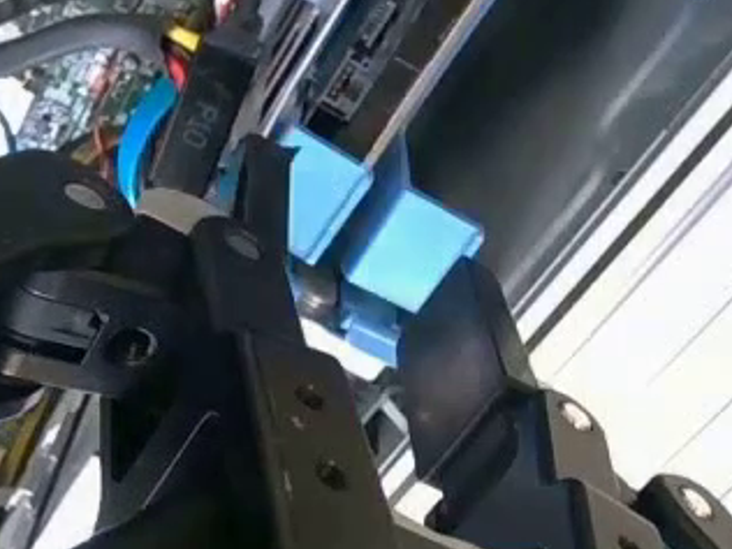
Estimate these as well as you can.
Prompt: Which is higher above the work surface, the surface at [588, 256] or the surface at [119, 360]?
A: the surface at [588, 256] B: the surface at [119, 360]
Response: B: the surface at [119, 360]

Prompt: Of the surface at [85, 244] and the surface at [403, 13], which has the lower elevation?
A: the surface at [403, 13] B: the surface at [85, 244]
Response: A: the surface at [403, 13]

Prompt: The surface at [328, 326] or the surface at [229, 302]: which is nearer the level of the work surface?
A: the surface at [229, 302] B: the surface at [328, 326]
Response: B: the surface at [328, 326]

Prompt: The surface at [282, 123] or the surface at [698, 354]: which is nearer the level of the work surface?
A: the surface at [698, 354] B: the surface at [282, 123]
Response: A: the surface at [698, 354]

